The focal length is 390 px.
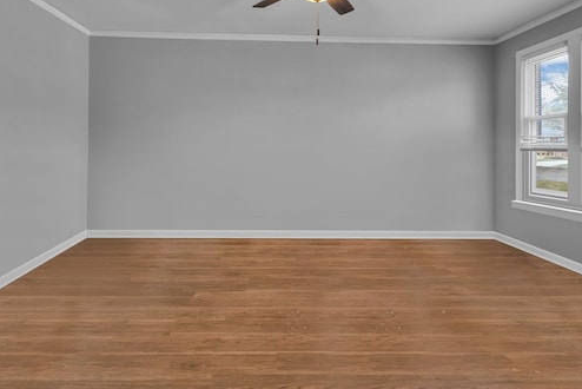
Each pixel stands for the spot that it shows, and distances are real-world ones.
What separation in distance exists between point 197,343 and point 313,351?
661 mm

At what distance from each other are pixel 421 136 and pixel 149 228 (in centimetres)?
358

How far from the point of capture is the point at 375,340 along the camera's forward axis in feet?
7.58

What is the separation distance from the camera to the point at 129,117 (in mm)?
4738

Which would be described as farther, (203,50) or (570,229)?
(203,50)

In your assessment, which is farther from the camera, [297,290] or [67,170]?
[67,170]

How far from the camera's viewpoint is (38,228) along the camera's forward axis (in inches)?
144

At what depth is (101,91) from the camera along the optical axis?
470 cm

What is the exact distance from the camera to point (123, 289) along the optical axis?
123 inches

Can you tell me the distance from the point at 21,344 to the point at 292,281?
193cm

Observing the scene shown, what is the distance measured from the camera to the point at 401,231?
5013mm

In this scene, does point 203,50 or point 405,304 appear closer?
point 405,304

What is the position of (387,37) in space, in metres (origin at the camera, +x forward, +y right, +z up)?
(4.79, 1.17, 1.92)

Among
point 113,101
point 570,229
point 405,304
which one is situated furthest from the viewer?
point 113,101

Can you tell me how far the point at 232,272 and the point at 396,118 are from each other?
2845mm

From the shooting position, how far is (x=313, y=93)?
488 cm

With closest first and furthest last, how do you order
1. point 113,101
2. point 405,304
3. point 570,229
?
point 405,304 < point 570,229 < point 113,101

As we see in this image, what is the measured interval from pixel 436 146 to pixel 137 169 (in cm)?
373

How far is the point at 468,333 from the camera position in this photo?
95.3 inches

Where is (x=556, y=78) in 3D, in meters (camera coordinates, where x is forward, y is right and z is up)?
(4.07, 2.72, 1.19)

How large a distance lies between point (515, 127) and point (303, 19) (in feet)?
8.96

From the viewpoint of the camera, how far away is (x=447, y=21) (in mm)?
4199

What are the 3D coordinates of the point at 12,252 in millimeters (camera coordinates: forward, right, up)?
(3263, -2347, -490)
